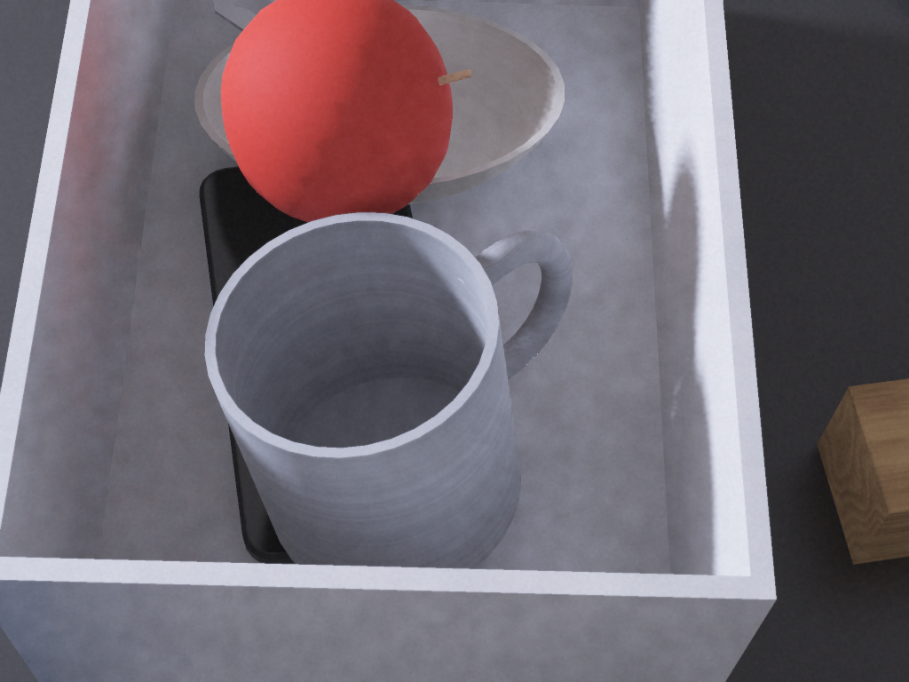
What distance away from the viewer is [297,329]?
487 millimetres

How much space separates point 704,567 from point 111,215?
0.734ft

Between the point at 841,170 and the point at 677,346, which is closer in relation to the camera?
the point at 677,346

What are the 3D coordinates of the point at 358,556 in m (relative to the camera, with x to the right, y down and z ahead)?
(-0.029, 0.064, 0.461)

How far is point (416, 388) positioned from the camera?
523 mm

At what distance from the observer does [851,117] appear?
61.0 cm

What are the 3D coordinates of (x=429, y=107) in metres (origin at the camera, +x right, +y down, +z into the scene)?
(-0.007, -0.069, 0.458)

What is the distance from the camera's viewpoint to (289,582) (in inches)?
15.09

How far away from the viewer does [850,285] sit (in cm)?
57.2

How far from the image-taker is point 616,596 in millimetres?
385

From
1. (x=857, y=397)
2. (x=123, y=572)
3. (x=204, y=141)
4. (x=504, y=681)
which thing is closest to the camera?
(x=123, y=572)

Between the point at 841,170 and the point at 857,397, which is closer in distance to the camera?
the point at 857,397

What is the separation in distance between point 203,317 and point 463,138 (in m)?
0.12

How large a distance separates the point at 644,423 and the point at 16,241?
0.783 feet

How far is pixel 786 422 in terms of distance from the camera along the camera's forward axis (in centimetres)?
54.4

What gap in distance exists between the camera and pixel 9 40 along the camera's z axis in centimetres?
61.6

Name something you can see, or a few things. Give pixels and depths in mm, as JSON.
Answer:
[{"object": "mug", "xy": [375, 372], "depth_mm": 523}]

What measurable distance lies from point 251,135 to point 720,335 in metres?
0.15
